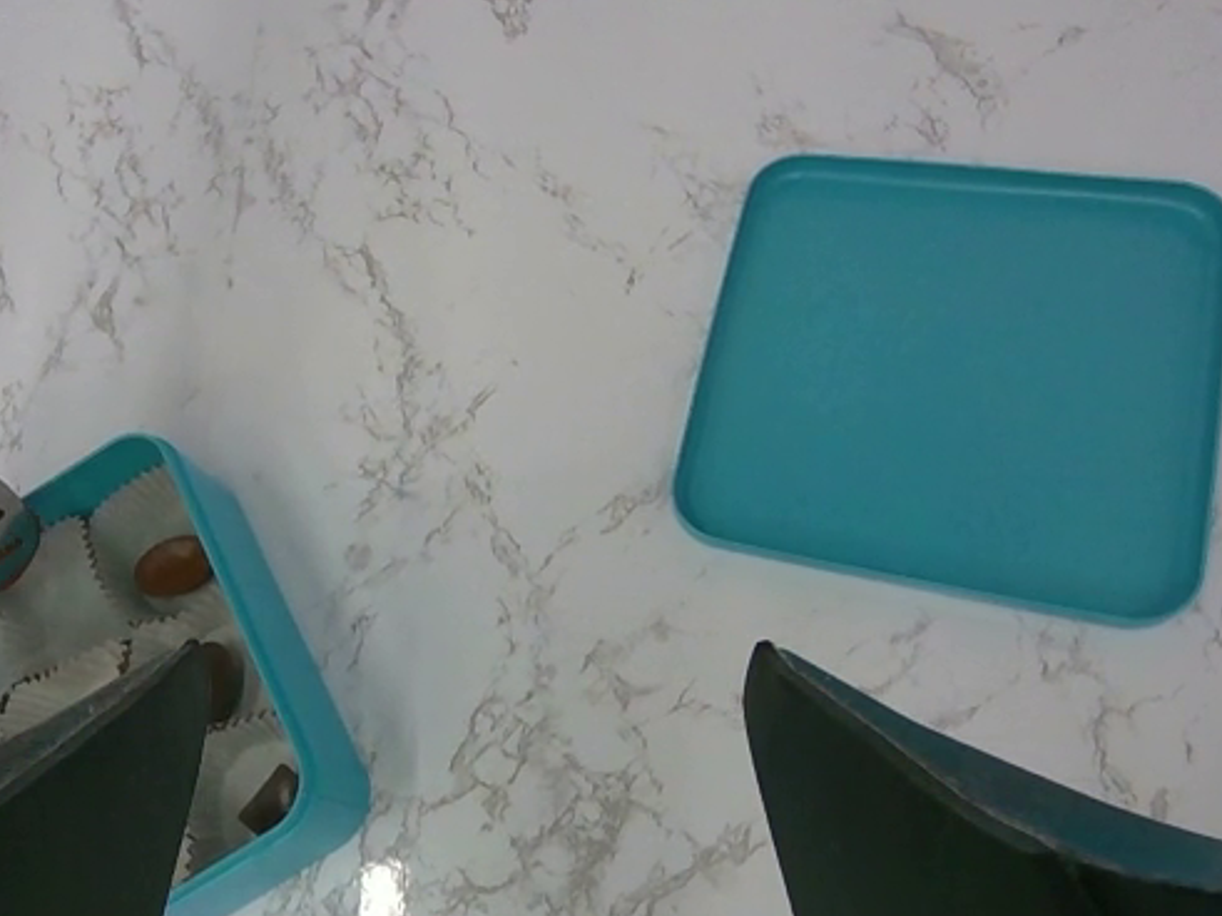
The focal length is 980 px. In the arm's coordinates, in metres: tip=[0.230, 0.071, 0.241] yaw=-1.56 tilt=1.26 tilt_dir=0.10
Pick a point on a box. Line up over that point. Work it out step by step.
Box: pixel (317, 735)
Where the gripper would land: (640, 819)
Gap right in the picture: about -0.112 m
Gap up in the picture: about 0.029 m
Picture right, in the arm's axes = (cos(yaw), sin(yaw)) = (cos(-1.56), sin(-1.56)) = (0.011, -1.000)
Picture up, in the arm's axes = (-sin(yaw), cos(yaw)) = (1.000, 0.011)
Move = gap right * picture right + gap up * picture up = -0.112 * (0.011, -1.000) + 0.029 * (1.000, 0.011) = (0.028, 0.112) m
Goal = tip + move = (0.230, 0.071) + (0.028, 0.112) = (0.258, 0.183) m
Distance to move = sqrt(0.028^2 + 0.112^2) = 0.115 m
Lined up before the move (within 0.02 m)? 0.115 >= 0.02, so no
